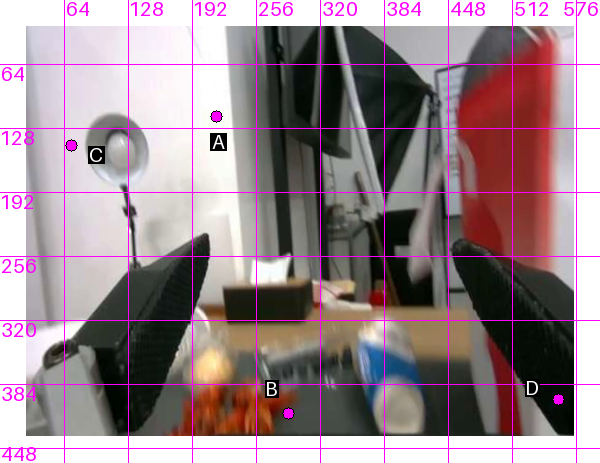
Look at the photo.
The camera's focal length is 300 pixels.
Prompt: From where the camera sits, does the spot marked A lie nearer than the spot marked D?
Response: No

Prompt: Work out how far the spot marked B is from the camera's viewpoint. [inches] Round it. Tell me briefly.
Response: Roughly 16 inches.

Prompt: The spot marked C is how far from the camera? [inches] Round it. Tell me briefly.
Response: Somewhere near 44 inches.

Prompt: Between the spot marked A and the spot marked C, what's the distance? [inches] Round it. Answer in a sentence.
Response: It's about 25 inches.

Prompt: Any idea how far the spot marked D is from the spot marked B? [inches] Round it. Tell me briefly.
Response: Best guess: 15 inches.

